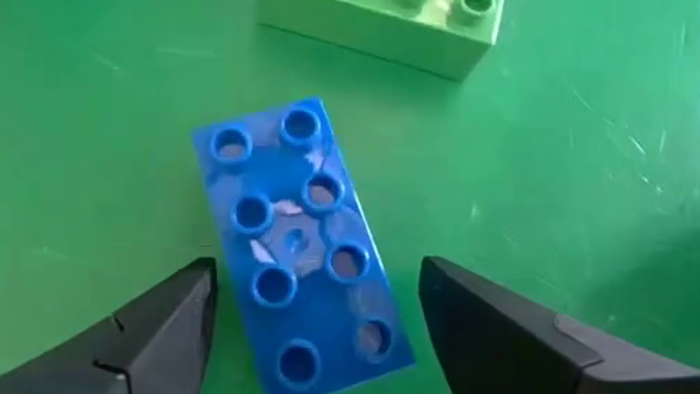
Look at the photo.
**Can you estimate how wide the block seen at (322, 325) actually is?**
approx. 30 millimeters

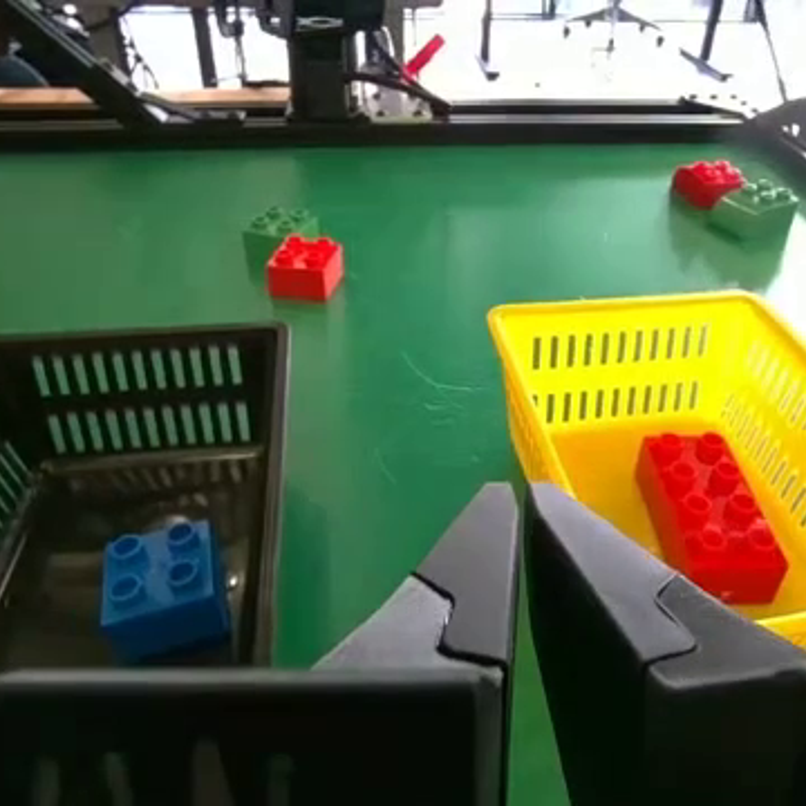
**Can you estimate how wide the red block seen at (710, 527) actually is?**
approx. 34 millimeters

